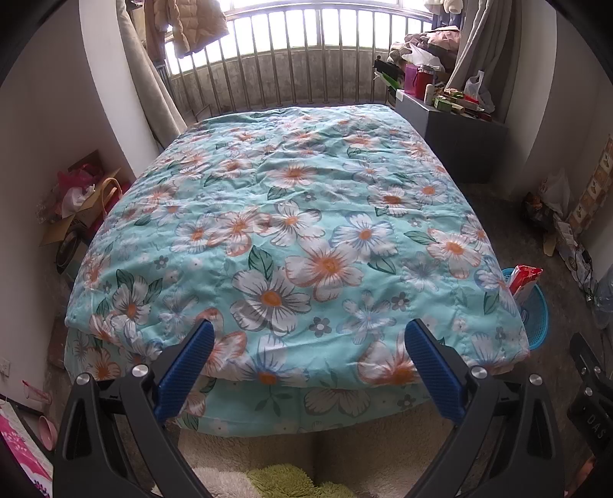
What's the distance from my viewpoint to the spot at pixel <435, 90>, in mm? 786
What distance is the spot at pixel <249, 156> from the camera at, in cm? 36.3
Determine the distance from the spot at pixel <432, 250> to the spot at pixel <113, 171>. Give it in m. 1.276
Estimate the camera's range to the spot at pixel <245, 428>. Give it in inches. 6.4
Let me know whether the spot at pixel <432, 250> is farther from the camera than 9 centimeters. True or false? True.
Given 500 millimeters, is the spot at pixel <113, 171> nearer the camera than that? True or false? False.
